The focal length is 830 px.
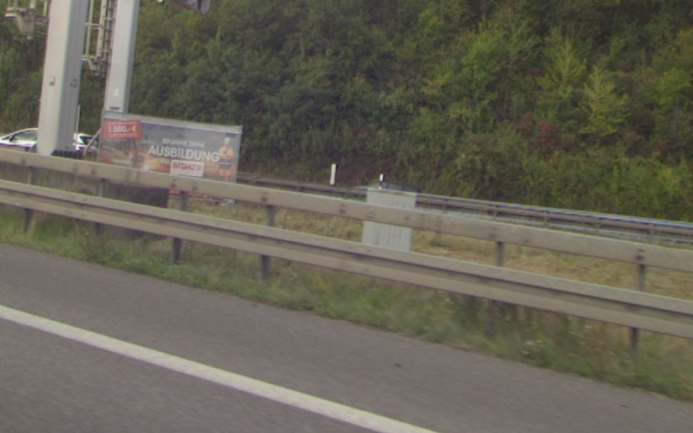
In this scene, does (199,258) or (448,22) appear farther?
(448,22)

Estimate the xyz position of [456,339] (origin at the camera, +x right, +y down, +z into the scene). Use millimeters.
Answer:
(1023, 1106, 8099)

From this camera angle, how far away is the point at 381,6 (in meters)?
68.2

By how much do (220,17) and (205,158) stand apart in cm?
4810

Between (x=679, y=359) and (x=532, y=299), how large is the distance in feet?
5.63

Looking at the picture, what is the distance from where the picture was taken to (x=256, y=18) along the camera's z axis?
61977mm

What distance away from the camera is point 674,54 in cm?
6175

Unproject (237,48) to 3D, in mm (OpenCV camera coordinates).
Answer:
(-8104, -11935, 60350)

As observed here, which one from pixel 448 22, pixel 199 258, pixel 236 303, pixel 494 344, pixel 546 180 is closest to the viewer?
pixel 494 344

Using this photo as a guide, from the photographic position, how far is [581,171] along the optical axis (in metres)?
52.5

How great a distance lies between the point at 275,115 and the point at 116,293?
49.0 m

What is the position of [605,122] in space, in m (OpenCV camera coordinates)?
(16.20, -5.79, 54.16)

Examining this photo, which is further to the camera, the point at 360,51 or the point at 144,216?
the point at 360,51

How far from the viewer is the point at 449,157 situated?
177 feet

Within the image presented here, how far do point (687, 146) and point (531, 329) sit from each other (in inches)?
2121

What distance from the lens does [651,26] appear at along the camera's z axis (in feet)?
219

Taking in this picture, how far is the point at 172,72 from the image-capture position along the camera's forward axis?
60.8m

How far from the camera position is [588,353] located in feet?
26.0

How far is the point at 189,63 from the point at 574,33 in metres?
28.7

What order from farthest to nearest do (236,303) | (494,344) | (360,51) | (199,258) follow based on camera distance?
(360,51), (199,258), (236,303), (494,344)

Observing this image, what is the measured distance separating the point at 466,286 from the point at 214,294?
2717mm

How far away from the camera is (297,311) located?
28.5 feet

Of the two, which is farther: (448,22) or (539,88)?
(448,22)
